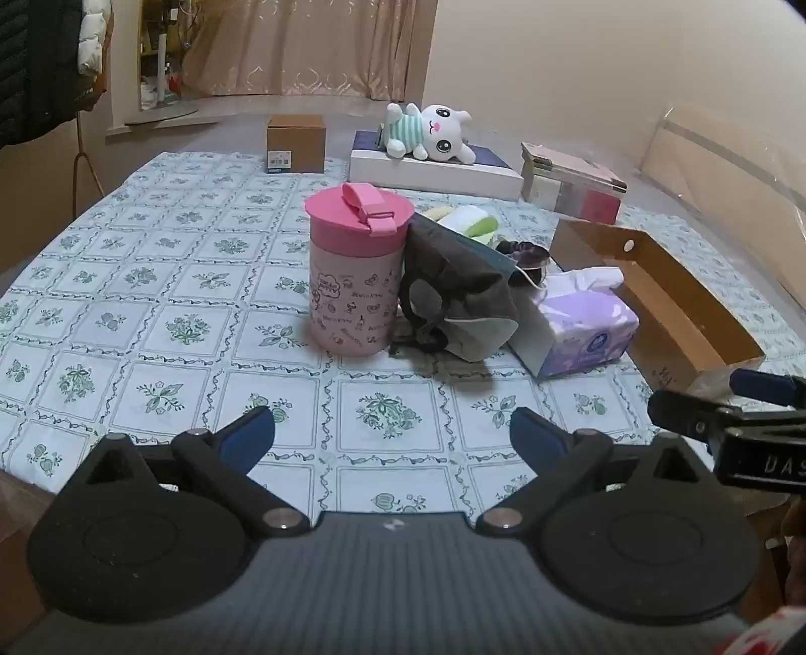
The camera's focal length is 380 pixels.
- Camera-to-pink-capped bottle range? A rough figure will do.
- About 272 mm
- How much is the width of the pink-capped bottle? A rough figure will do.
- About 78 mm
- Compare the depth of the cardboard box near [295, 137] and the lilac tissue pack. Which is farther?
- The cardboard box
